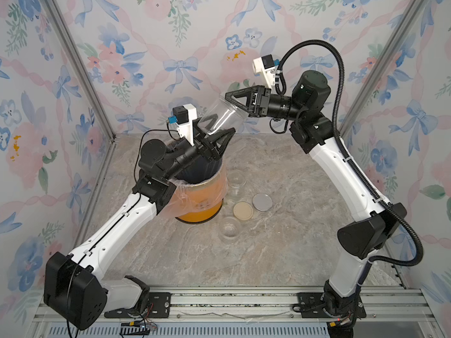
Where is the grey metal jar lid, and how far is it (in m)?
(261, 202), 0.992 m
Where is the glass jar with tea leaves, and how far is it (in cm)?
(236, 179), 93.7 cm
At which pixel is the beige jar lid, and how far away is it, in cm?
(242, 210), 95.8 cm
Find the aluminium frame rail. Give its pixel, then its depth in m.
(192, 312), 0.750 m
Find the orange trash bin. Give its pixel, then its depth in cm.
(204, 202), 82.2 cm
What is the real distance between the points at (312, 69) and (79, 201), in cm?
111.7
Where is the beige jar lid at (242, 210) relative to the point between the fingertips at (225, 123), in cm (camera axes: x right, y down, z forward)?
8.8, 29.6, 34.8
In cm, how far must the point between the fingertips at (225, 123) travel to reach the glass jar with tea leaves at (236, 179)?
37.2
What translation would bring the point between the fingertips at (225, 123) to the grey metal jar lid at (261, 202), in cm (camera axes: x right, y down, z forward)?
16.9, 26.8, 38.2
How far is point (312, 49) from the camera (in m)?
0.938
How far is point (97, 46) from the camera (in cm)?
91.4
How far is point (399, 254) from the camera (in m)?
0.876
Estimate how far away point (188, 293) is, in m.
0.789
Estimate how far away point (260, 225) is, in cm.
93.3
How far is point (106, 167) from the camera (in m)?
1.136
